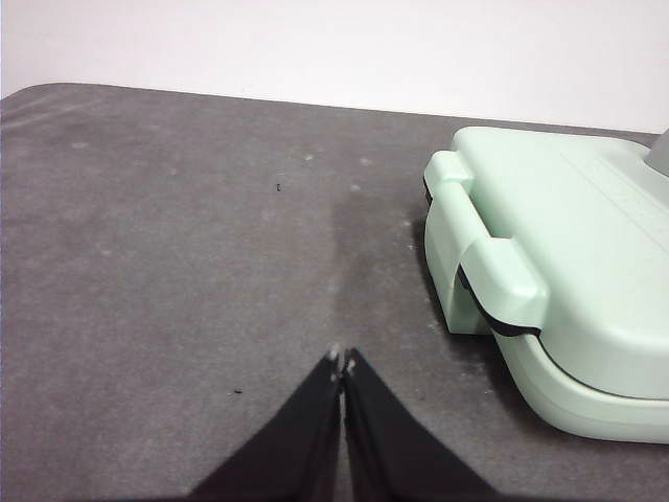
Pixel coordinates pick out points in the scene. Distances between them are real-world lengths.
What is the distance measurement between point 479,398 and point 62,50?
0.679 meters

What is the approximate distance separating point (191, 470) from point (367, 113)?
565mm

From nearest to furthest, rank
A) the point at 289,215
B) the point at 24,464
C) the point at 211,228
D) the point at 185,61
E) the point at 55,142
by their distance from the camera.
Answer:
the point at 24,464 → the point at 211,228 → the point at 289,215 → the point at 55,142 → the point at 185,61

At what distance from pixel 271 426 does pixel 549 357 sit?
0.173m

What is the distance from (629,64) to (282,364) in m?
0.694

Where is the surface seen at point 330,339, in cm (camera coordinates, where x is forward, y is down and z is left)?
(29.7, 5.5, 0.7)

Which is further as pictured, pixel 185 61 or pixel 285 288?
pixel 185 61

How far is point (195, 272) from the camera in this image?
33.9cm

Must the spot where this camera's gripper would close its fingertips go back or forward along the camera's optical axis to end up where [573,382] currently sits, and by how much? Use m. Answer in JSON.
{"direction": "forward", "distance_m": 0.088}

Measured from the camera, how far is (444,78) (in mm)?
685

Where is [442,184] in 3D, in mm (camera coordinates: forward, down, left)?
(329, -46, -69)

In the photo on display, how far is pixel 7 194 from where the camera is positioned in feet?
1.325

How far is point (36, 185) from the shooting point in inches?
16.49

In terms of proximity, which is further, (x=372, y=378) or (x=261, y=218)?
(x=261, y=218)

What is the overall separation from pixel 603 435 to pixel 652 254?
9.2cm

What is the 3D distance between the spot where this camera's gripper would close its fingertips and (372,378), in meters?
0.022

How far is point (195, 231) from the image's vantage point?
1.259 ft

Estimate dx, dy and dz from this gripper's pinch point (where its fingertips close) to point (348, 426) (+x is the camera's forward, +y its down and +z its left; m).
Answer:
(-0.007, 0.013, -0.001)

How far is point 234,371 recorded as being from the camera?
10.58 inches

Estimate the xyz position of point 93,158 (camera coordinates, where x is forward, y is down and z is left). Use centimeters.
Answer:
(47.6, -9.3, 24.8)

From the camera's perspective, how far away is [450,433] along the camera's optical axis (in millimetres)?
247

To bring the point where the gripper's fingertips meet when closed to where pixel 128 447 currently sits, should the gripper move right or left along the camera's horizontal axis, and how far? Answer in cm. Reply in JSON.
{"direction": "left", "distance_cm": 10.2}

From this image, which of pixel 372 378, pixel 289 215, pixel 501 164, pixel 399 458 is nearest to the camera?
pixel 399 458

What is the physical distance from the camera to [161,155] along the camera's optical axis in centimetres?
49.7

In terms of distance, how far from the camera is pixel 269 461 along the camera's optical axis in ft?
0.242

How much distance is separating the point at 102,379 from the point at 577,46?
0.711 metres

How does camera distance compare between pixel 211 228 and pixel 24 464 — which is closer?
pixel 24 464
